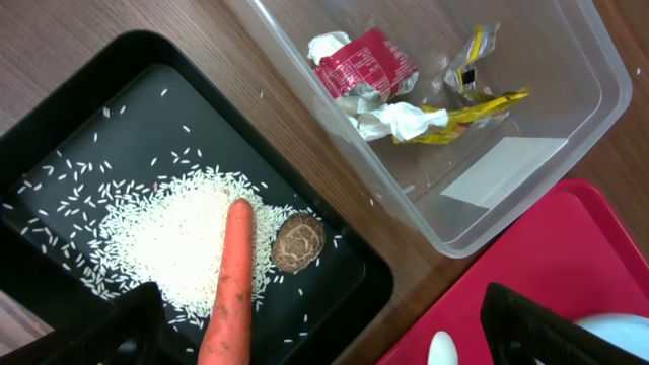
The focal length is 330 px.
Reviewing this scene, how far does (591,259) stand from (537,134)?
171mm

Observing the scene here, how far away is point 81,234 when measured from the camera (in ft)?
0.81

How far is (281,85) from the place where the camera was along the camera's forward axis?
27.4cm

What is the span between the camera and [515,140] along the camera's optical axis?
29.2 cm

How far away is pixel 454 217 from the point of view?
248 mm

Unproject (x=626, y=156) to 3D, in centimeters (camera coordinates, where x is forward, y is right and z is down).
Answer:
(35.9, 33.2, -3.0)

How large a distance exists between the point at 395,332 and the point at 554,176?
192 millimetres

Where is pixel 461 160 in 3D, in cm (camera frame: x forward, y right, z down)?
(31.5, 13.1, -2.2)

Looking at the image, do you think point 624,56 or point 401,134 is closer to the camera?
point 401,134

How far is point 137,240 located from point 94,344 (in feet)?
0.68

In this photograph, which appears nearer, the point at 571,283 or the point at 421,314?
the point at 421,314

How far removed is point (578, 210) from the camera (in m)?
0.35

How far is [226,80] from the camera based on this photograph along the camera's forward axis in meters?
0.26

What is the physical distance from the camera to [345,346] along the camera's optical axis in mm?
257

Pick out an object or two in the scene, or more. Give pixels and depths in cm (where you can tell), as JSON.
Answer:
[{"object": "clear tub", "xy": [598, 61]}, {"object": "black bin", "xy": [61, 112], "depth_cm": 22.0}]

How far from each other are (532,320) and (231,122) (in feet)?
0.77

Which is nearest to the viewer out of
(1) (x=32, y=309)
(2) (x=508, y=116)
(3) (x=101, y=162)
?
(1) (x=32, y=309)

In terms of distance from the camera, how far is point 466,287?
32.4cm
